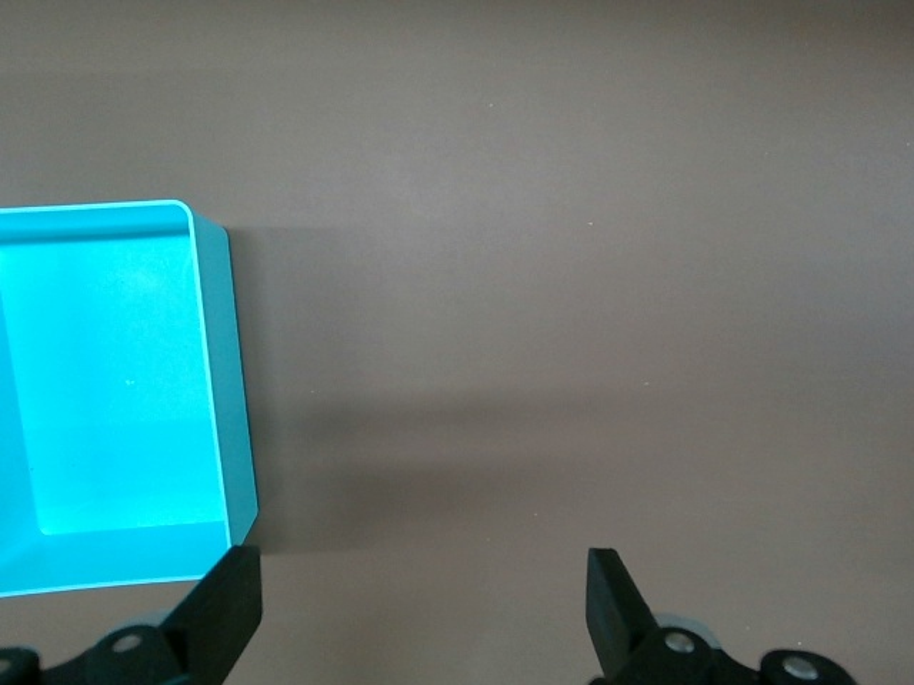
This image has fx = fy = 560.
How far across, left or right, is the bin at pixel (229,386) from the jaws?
8.0 in left
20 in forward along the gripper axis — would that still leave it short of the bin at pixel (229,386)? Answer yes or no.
No
